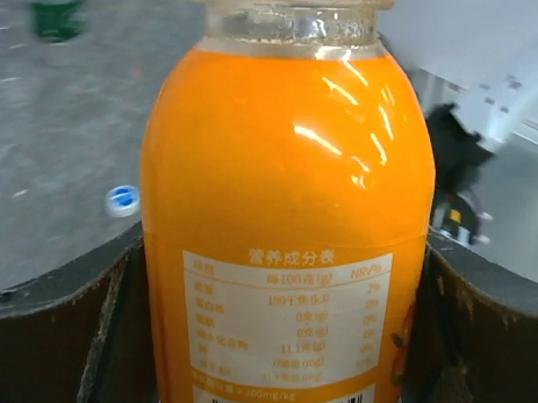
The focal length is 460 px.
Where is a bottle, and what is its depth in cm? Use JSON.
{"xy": [287, 160], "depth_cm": 7.4}
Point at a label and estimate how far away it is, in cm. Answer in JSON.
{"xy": [266, 326], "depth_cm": 7.9}
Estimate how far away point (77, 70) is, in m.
0.60
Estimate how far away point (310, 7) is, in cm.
7.9
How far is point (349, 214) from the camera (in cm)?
7.6
